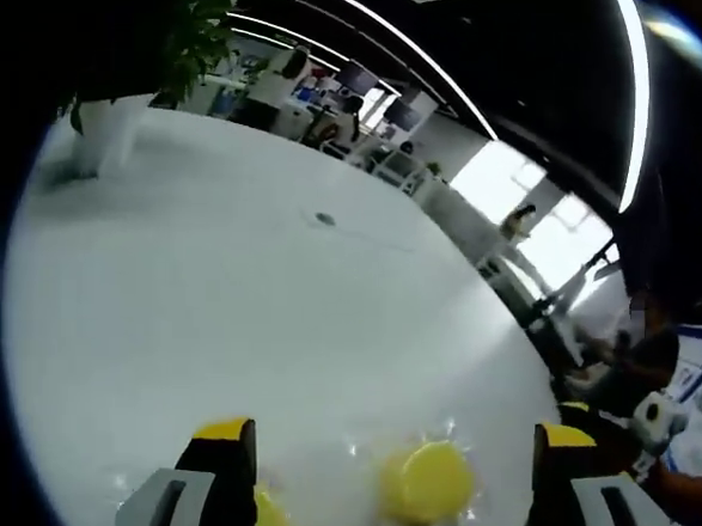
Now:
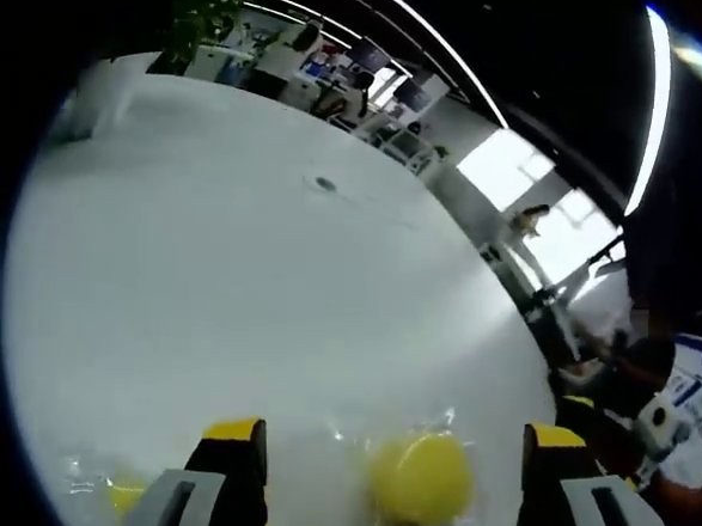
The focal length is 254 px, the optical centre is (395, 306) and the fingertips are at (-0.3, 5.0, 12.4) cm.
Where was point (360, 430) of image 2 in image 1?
[367, 441]
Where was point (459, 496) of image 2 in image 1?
[463, 498]
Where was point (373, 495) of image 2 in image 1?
[383, 500]
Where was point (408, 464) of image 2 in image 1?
[412, 470]
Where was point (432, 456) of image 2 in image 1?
[434, 462]
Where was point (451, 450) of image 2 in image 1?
[452, 456]
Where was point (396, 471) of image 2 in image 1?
[401, 477]
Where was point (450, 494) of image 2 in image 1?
[453, 496]
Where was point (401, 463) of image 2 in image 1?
[405, 469]
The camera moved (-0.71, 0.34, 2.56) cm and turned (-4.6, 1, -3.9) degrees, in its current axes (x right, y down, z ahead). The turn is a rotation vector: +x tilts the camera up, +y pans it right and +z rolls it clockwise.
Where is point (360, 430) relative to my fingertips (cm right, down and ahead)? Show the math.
Match in image 1: (367, 441)
Lens distortion: too large to triangulate
Estimated depth ≈ 18.0 cm
Right of the camera ≈ -2.7 cm
Down from the camera ≈ 9.7 cm
From the fingertips = (right, down, depth) - fingertips = (-2.7, 9.7, 18.0) - (-0.3, 5.0, 12.4) = (-2.4, 4.7, 5.6) cm
Between the fingers? no
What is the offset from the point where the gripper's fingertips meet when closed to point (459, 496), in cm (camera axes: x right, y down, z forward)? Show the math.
Match in image 1: (463, 498)
Lens distortion: too large to triangulate
Estimated depth ≈ 14.6 cm
Right of the camera ≈ 4.8 cm
Down from the camera ≈ 14.2 cm
From the fingertips = (right, down, depth) - fingertips = (4.8, 14.2, 14.6) - (-0.3, 5.0, 12.4) = (5.1, 9.2, 2.2) cm
Between the fingers? no
